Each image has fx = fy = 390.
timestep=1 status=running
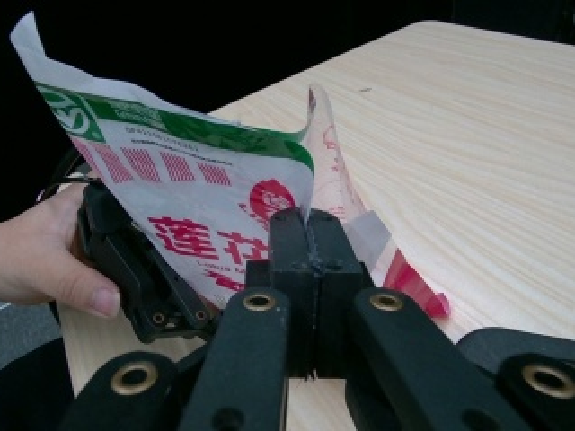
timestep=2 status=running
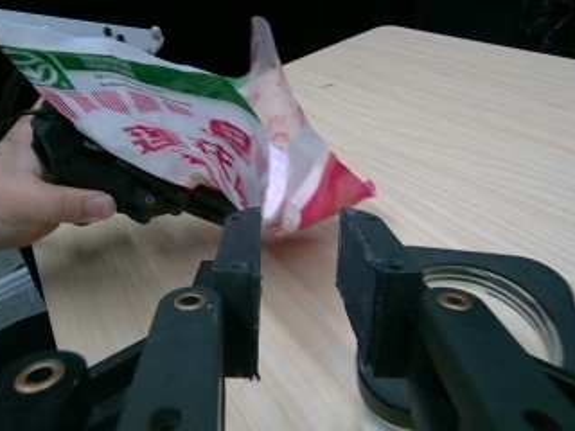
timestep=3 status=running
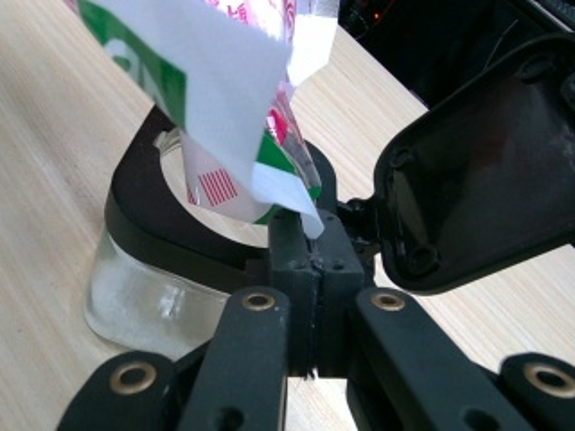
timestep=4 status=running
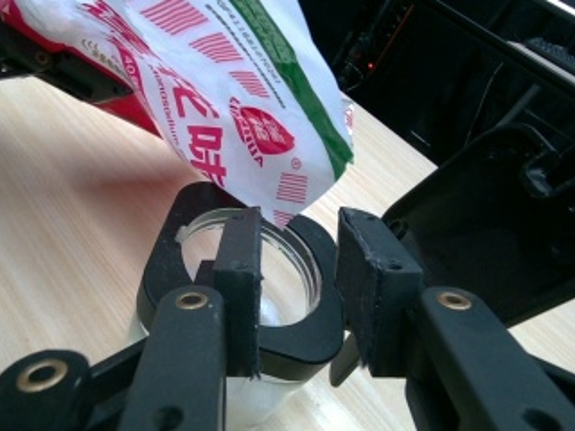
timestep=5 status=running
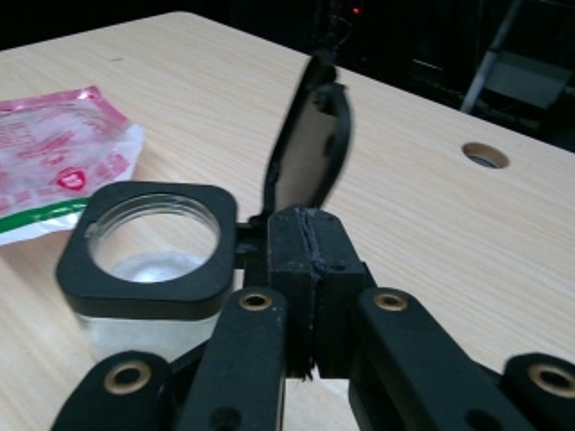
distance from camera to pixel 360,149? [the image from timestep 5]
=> 40.3 centimeters
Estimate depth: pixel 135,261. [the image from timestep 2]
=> 30.9 centimeters
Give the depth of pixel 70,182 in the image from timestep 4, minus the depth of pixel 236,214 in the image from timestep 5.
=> 5.1 centimeters
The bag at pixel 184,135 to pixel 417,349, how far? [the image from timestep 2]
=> 15.2 centimeters
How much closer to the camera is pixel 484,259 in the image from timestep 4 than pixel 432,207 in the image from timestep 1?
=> 18.2 centimeters
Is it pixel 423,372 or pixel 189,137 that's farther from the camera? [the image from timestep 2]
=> pixel 189,137
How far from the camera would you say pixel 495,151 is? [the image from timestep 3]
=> 11.7 centimeters
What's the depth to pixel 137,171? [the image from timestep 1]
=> 12.6 centimeters
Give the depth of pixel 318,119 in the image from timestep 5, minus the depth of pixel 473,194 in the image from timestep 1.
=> -17.6 centimeters
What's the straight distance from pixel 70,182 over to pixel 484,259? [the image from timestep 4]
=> 23.3 centimeters
